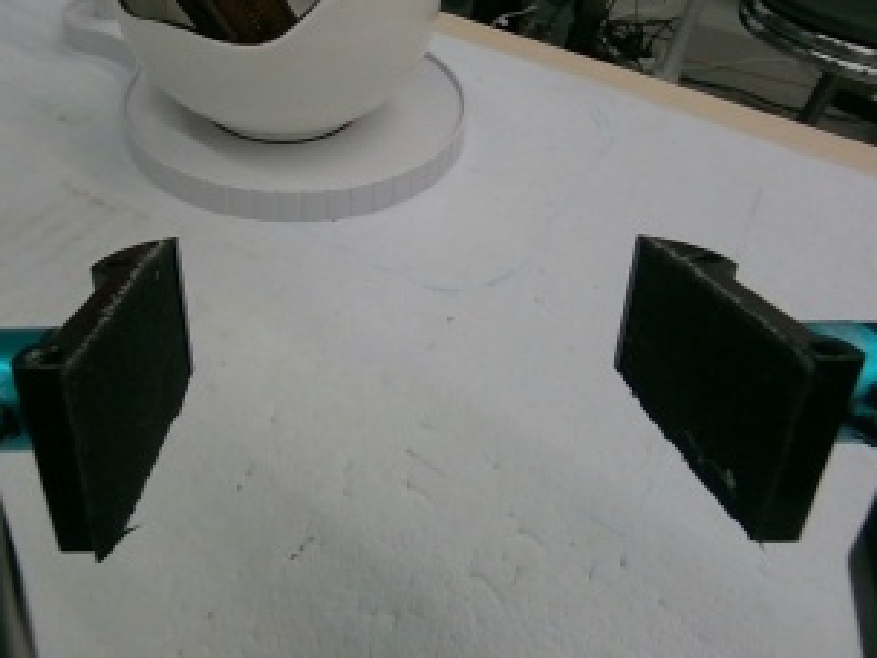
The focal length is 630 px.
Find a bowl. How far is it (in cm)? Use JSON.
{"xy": [281, 88], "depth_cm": 23.4}
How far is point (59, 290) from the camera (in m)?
0.231
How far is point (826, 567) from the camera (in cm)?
17.0
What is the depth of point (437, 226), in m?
0.264
